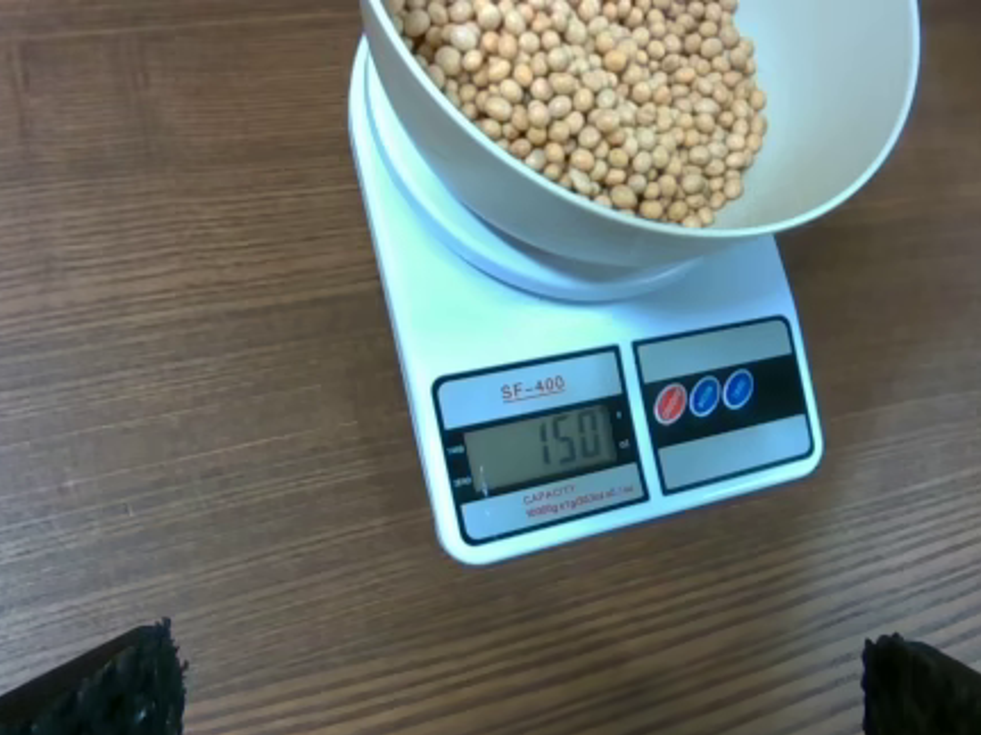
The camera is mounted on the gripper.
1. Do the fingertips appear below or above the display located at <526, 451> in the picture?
Below
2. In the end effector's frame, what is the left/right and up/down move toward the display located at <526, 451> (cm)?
Left: 0.5 cm / down: 4.8 cm
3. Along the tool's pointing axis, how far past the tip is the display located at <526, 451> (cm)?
14.5 cm
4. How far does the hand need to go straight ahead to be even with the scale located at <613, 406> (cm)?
16.1 cm
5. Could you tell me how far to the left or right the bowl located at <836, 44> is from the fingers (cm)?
Right: 9.6 cm
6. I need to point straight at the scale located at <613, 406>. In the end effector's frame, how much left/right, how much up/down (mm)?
Right: 25 mm / down: 40 mm
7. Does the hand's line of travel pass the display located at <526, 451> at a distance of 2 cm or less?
No
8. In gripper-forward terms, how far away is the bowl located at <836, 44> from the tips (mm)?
196 mm
